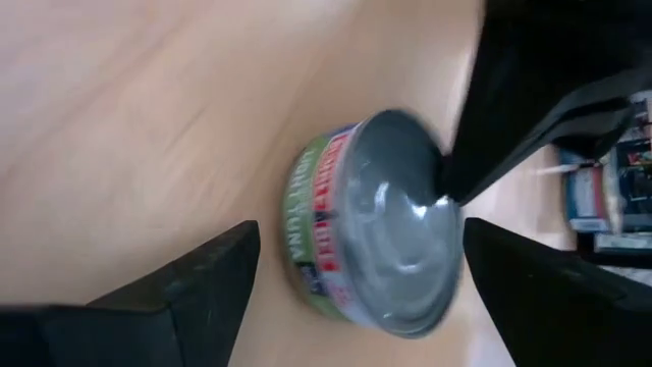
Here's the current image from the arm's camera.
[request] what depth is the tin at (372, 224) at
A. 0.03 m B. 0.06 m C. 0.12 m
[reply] C
